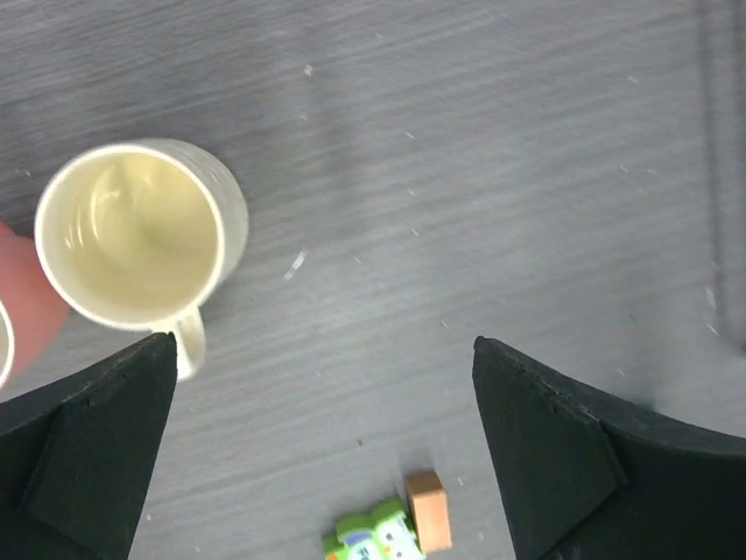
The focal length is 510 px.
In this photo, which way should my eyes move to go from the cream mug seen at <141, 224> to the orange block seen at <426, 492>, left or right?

right

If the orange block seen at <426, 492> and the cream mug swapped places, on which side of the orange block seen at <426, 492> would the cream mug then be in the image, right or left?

right

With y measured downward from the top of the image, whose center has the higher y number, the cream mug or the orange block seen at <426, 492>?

the orange block

